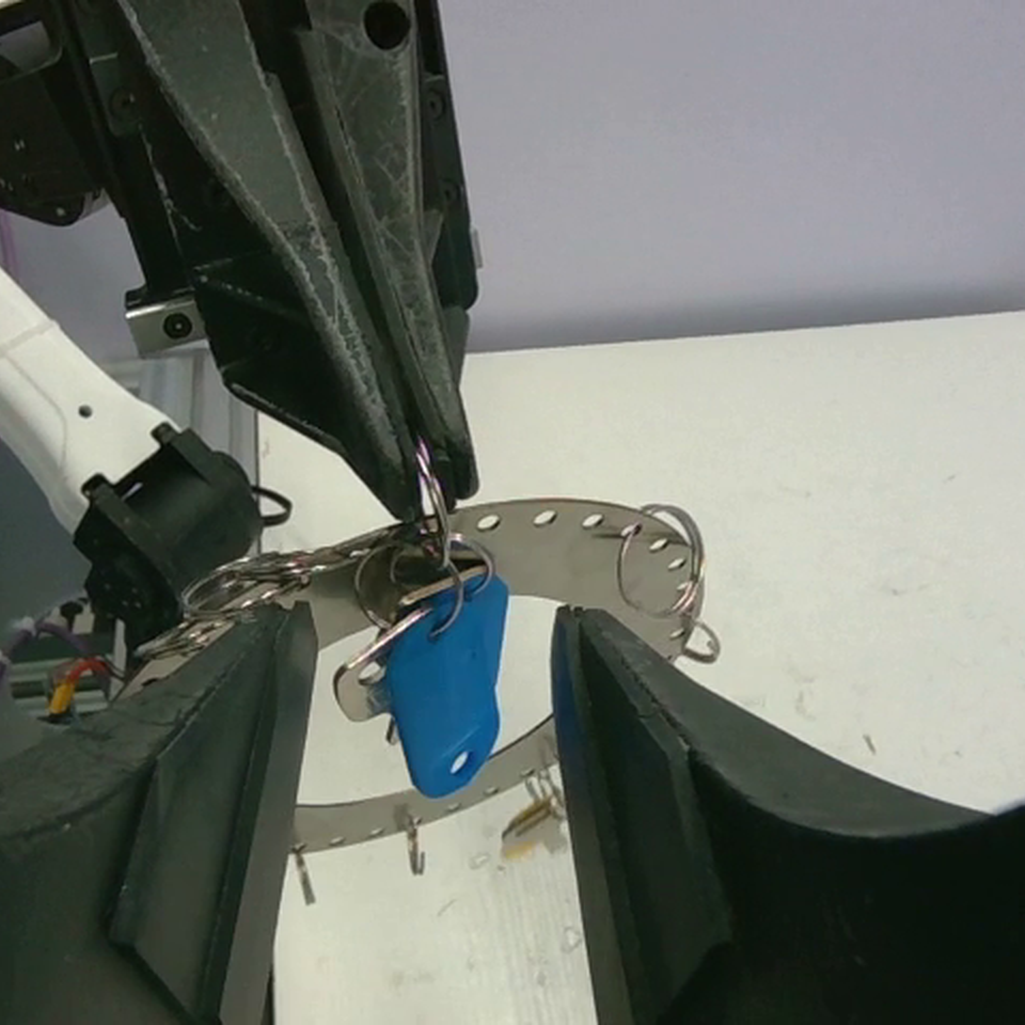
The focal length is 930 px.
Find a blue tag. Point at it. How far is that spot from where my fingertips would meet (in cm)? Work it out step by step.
Where the fingertips would meet: at (429, 625), depth: about 14.9 cm
Blue tag: at (438, 667), depth: about 15.2 cm
Ahead = object depth - fingertip depth = 15.2 - 14.9 = 0.3 cm
Right of the fingertips: about 0.1 cm
Down from the fingertips: about 0.7 cm
Distance = sqrt(ahead^2 + right^2 + down^2) = sqrt(0.3^2 + 0.1^2 + 0.7^2) = 0.8 cm
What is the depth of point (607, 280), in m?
0.77
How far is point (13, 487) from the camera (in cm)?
65.6
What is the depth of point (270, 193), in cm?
14.5
